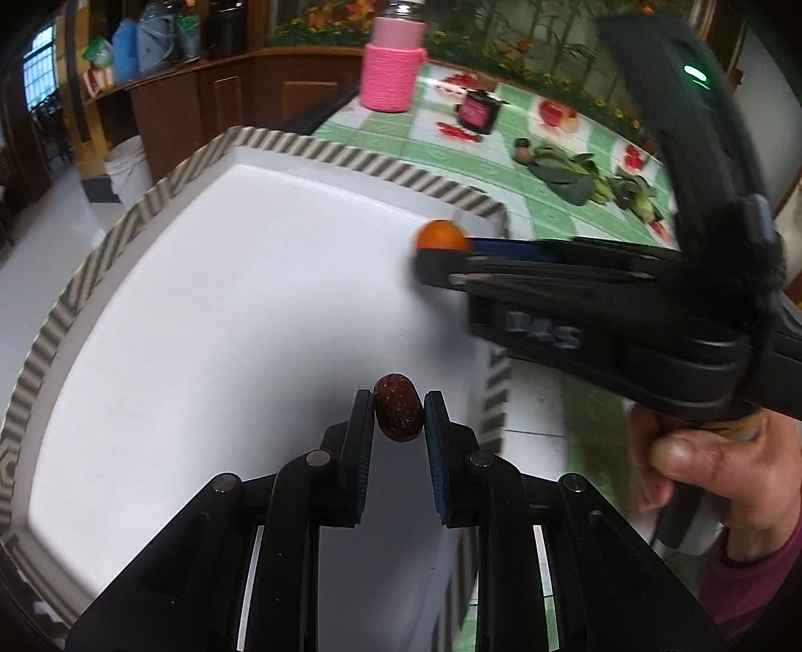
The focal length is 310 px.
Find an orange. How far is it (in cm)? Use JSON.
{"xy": [441, 234], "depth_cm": 15.5}
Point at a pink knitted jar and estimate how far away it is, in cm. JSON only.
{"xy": [388, 68], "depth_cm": 29.9}
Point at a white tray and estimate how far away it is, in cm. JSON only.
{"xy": [226, 322], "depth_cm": 14.5}
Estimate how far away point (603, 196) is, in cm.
32.8
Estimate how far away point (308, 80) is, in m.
0.90
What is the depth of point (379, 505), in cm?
11.8
